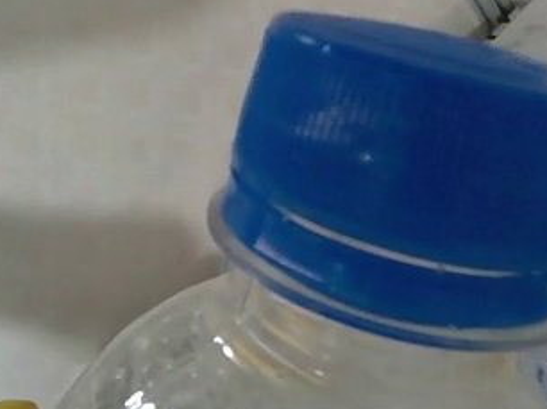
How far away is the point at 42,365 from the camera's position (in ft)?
2.176

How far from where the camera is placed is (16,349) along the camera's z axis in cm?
65.0

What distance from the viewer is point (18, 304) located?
25.30 inches

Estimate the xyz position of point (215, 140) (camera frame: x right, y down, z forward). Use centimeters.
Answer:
(-5.7, -6.4, 69.5)

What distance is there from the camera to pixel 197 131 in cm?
68.5

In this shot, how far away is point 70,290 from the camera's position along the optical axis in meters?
0.661

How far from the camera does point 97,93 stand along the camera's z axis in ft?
2.080

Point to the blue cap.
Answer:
(419, 181)

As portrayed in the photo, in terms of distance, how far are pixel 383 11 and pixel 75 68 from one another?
33.3 centimetres

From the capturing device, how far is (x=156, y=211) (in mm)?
682

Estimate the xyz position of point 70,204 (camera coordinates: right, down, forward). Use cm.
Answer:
(-18.3, 0.0, 64.4)

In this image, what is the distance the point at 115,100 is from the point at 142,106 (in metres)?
0.025

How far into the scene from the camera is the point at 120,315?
0.688 metres
